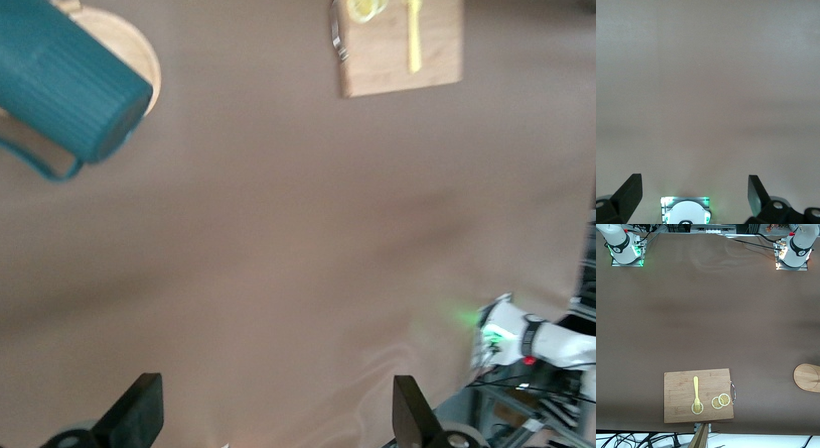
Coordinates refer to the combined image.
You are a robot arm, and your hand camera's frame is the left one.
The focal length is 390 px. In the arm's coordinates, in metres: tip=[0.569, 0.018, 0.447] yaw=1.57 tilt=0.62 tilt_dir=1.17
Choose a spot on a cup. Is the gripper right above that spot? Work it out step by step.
Cup: pixel (59, 84)
Where the gripper would land: (110, 196)
Error right in the image ≈ -0.042 m
Error up in the image ≈ 0.134 m
Image right, in the arm's axes = (cos(yaw), sin(yaw)) = (cos(1.57), sin(1.57)) = (0.001, 1.000)
Image up, in the arm's axes = (-sin(yaw), cos(yaw)) = (-1.000, 0.001)
Move = error right × image right + error up × image up = -0.042 × (0.001, 1.000) + 0.134 × (-1.000, 0.001) = (-0.134, -0.042) m
Goal = tip + move = (0.569, 0.018) + (-0.134, -0.042) = (0.435, -0.024) m
Distance to move = √((-0.134)² + (-0.042)²) = 0.140 m
Lined up (within 0.02 m)? 0.140 ≥ 0.02, so no
